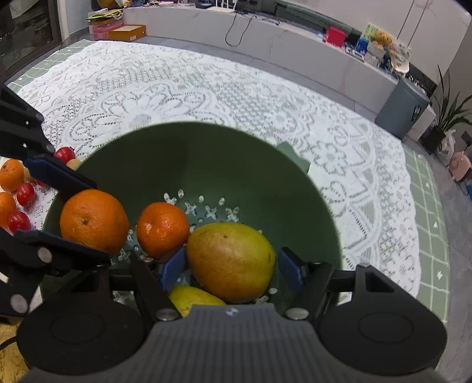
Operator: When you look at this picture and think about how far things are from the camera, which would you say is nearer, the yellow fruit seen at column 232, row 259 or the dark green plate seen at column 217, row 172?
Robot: yellow fruit
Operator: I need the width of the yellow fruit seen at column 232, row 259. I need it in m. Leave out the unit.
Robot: 0.060
